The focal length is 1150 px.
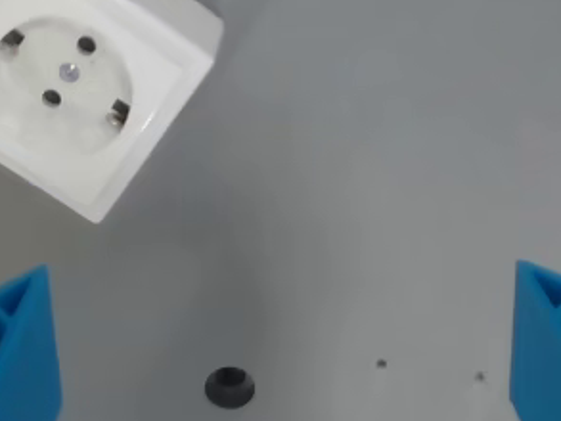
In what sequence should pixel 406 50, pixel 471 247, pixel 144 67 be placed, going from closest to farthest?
pixel 144 67
pixel 406 50
pixel 471 247

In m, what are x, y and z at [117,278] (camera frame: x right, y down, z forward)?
(-0.056, 0.023, 0.397)

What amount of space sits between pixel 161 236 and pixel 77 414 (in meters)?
0.08

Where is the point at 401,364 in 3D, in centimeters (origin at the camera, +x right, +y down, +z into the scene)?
(4.3, 5.5, 41.1)

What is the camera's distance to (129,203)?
0.39 m

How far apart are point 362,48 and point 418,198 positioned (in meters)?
0.05

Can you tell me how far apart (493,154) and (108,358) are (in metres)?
0.15

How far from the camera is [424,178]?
15.15 inches

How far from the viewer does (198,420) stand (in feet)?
1.37

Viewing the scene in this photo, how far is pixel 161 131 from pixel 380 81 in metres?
0.08

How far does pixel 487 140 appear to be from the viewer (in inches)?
14.95

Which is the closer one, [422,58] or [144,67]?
[144,67]

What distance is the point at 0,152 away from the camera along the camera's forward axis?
329mm

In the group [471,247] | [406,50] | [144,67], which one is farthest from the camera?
[471,247]

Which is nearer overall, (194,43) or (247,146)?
(194,43)

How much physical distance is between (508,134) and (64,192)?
0.14m

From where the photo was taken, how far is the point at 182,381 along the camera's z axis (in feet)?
1.35

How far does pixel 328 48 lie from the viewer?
0.37 meters

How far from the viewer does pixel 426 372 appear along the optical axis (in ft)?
1.35

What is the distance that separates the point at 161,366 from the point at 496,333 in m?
0.12

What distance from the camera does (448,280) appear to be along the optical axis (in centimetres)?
39.9

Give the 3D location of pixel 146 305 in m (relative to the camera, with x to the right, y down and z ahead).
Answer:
(-0.047, 0.033, 0.401)

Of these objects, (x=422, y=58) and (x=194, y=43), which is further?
(x=422, y=58)
